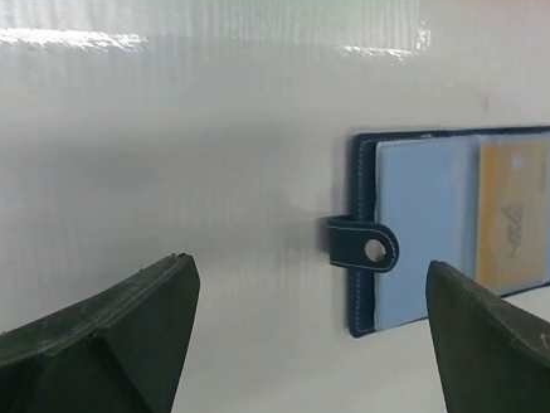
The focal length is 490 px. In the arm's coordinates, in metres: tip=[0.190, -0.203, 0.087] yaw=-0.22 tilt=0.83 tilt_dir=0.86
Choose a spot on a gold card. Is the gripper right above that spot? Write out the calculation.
Gold card: pixel (519, 185)
Going straight down, the gripper lands at: (235, 220)
Error right in the image ~ 0.165 m
Error up in the image ~ 0.009 m
Image right, in the arm's axes = (cos(yaw), sin(yaw)) = (cos(-0.22), sin(-0.22)) = (0.976, -0.218)
Image up, in the arm's axes = (-sin(yaw), cos(yaw)) = (0.218, 0.976)
Move = error right * image right + error up * image up = 0.165 * (0.976, -0.218) + 0.009 * (0.218, 0.976) = (0.163, -0.027) m
New position = tip + move = (0.190, -0.203) + (0.163, -0.027) = (0.353, -0.230) m
Distance to move = sqrt(0.163**2 + (-0.027)**2) = 0.165 m
Lined up (within 0.02 m)? 0.165 >= 0.02, so no
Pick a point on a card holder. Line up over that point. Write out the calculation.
Card holder: pixel (463, 198)
Going straight down, the gripper lands at: (235, 220)
Error right in the image ~ 0.123 m
Error up in the image ~ 0.004 m
Image right, in the arm's axes = (cos(yaw), sin(yaw)) = (cos(-0.22), sin(-0.22)) = (0.976, -0.218)
Image up, in the arm's axes = (-sin(yaw), cos(yaw)) = (0.218, 0.976)
Move = error right * image right + error up * image up = 0.123 * (0.976, -0.218) + 0.004 * (0.218, 0.976) = (0.121, -0.023) m
New position = tip + move = (0.190, -0.203) + (0.121, -0.023) = (0.311, -0.226) m
Distance to move = sqrt(0.121**2 + (-0.023)**2) = 0.123 m
Lined up before moving (within 0.02 m)? 0.123 >= 0.02, so no
